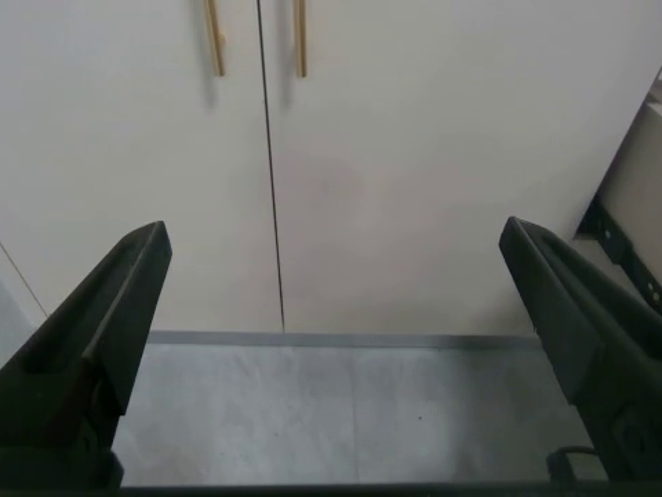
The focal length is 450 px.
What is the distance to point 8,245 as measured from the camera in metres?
0.61

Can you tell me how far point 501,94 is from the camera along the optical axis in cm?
48.6

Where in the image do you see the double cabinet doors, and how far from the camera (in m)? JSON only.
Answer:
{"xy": [418, 180], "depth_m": 0.559}

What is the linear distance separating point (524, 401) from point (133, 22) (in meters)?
0.83

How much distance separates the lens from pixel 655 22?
444mm

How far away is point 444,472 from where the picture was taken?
2.370 feet

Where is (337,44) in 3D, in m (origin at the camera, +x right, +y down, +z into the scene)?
(0.005, -0.199, 0.443)

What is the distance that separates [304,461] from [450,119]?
0.56m

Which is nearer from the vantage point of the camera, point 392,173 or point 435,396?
point 392,173

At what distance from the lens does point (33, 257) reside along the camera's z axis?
626mm

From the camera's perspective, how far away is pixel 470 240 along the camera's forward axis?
63.3 centimetres

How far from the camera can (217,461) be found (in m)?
0.72

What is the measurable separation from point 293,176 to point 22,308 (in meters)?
0.52

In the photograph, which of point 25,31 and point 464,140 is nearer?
point 25,31

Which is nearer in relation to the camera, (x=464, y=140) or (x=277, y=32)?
(x=277, y=32)

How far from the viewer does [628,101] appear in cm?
49.8

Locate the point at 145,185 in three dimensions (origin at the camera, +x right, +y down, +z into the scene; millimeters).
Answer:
(-233, -79, 549)

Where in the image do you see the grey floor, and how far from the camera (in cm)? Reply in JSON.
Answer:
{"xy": [334, 401], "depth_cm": 81.2}

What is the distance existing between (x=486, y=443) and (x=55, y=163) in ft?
2.51
